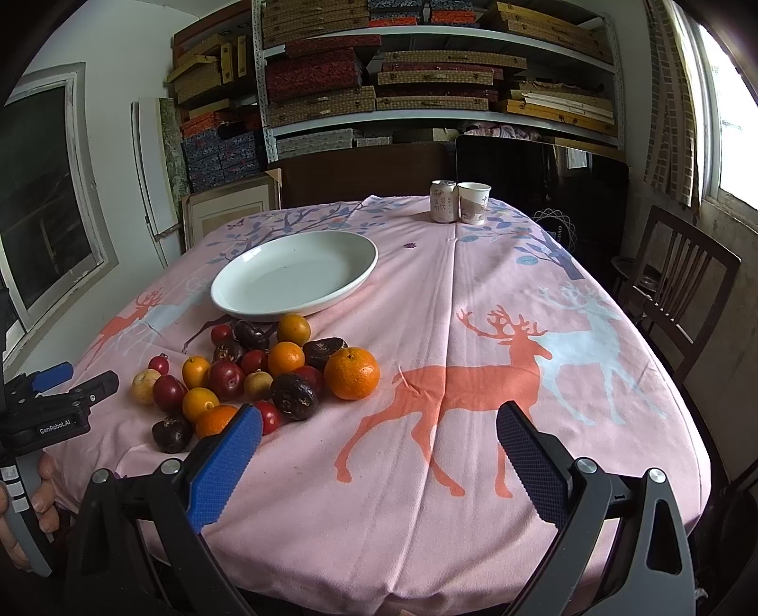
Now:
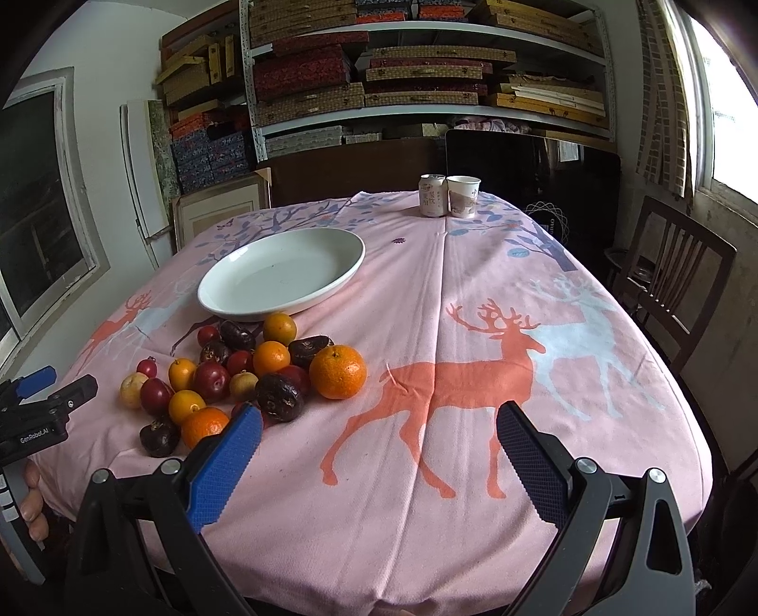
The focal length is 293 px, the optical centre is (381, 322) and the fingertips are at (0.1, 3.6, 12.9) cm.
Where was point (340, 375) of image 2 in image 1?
[355, 376]
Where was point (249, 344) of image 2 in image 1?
[264, 344]
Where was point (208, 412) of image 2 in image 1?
[223, 410]
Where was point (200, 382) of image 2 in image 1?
[215, 380]
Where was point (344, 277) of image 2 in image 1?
[358, 281]
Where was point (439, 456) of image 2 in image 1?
[450, 455]
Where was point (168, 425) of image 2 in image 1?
[182, 422]
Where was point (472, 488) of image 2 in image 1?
[480, 487]
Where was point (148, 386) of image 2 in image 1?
[161, 382]
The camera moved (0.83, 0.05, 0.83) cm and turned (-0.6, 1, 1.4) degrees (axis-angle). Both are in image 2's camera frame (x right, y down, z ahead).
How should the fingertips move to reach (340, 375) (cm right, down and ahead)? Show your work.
In image 1: (355, 376)
Lens distortion: too large to triangulate
Depth ≈ 22.5 cm
Right of the camera = (x - centre x) * depth / focal length = (340 - 381) * 22.5 / 293 = -3.1 cm
Down from the camera = (y - centre y) * depth / focal length = (375 - 322) * 22.5 / 293 = 4.1 cm
From the fingertips = (right, down, depth) - fingertips = (-3.1, 4.1, 22.5) - (0.1, 3.6, 12.9) = (-3.2, 0.5, 9.6) cm
Between the fingers? no
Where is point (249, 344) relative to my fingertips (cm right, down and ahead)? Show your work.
In image 1: (264, 344)
Lens distortion: too large to triangulate
Depth ≈ 28.8 cm
Right of the camera ≈ -14.0 cm
Down from the camera ≈ 2.3 cm
From the fingertips = (right, down, depth) - fingertips = (-14.0, 2.3, 28.8) - (0.1, 3.6, 12.9) = (-14.1, -1.3, 15.9) cm
Between the fingers? no
